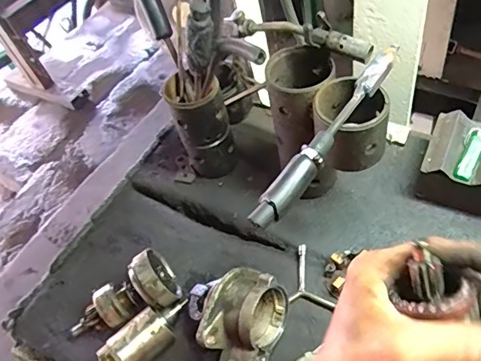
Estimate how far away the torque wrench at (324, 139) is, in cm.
48.1
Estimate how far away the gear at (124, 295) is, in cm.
59.7
